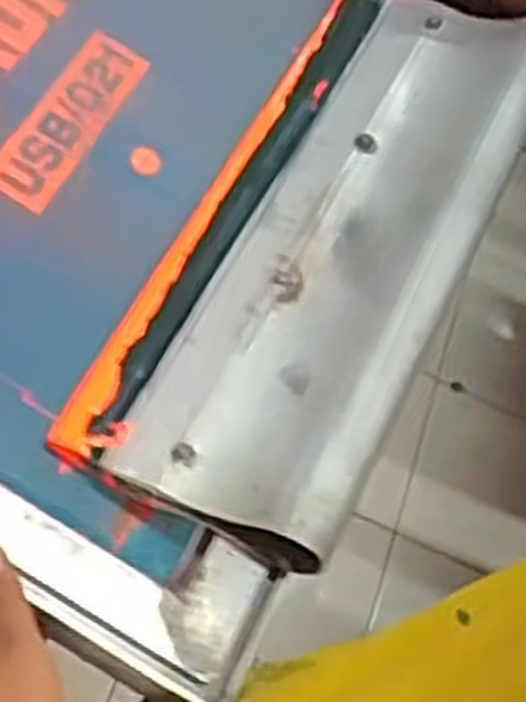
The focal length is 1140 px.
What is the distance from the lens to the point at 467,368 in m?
1.935

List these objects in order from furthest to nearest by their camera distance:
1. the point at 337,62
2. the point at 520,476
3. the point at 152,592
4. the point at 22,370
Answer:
the point at 520,476
the point at 337,62
the point at 22,370
the point at 152,592

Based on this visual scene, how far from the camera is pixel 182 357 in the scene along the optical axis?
19.88 inches

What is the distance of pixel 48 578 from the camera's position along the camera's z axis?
0.434 meters

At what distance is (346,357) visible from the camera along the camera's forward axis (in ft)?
1.658

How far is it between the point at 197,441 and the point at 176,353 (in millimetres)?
49

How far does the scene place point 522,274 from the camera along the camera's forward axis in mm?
1864

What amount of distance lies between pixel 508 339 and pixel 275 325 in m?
1.465

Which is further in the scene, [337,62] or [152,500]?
[337,62]

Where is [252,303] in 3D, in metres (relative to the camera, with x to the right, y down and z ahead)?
(-0.005, -0.021, 0.523)

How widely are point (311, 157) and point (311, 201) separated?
0.030 metres

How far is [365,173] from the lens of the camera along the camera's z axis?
0.573m

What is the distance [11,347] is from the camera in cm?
49.6

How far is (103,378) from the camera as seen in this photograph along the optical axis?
19.49 inches

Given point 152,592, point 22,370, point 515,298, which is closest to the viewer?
point 152,592

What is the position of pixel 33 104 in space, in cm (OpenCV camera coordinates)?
(-11.2, -12.0, 56.4)

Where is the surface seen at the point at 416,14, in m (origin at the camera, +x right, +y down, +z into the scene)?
(0.081, -0.180, 0.651)

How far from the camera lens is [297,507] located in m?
0.451

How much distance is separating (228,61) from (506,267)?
4.221 feet

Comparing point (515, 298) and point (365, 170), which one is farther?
point (515, 298)

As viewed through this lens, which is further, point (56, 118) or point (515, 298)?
point (515, 298)

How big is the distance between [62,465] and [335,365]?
0.410ft

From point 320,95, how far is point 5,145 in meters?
0.169
